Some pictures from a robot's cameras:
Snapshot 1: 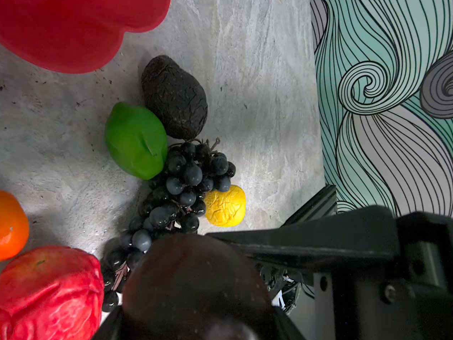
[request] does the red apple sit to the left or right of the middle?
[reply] left
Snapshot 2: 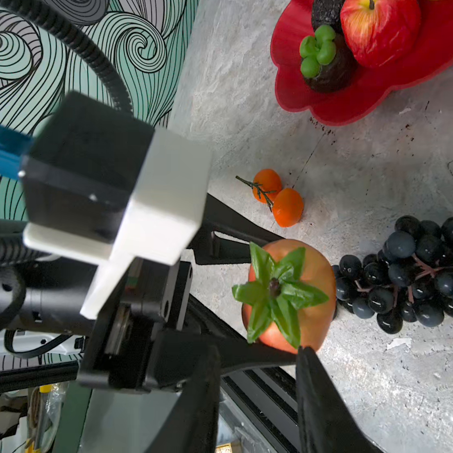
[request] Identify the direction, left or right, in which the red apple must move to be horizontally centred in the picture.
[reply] left
